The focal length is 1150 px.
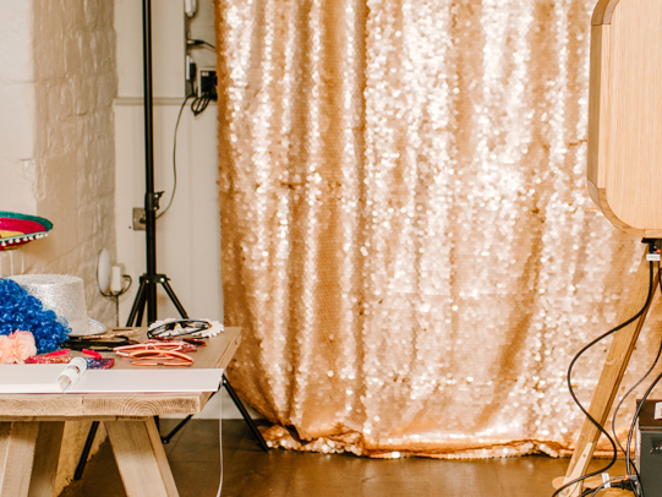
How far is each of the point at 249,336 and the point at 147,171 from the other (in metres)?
0.59

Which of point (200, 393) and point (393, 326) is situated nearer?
point (200, 393)

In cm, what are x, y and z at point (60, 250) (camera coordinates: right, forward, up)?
(-75, 330, 0)

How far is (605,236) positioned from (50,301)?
171 centimetres

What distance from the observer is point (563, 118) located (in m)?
3.38

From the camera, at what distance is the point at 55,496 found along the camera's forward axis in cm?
323

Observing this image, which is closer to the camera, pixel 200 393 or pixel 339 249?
pixel 200 393

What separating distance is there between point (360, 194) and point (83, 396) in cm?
162

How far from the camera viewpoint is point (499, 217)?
3454 millimetres

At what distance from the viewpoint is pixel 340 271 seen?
11.6ft

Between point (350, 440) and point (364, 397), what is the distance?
0.14 m

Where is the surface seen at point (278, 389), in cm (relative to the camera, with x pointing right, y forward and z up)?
(-16, 363, -44)

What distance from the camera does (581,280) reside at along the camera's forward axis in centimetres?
347

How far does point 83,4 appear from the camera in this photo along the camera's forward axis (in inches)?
135

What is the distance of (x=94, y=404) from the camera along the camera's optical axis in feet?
6.56

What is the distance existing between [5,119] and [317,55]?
2.97 ft

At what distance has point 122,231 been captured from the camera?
12.5 feet

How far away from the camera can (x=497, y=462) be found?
3.48 m

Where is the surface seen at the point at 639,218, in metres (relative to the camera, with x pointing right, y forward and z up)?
(0.51, 1.86, 0.05)

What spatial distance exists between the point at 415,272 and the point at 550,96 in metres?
0.67

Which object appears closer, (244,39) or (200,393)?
(200,393)
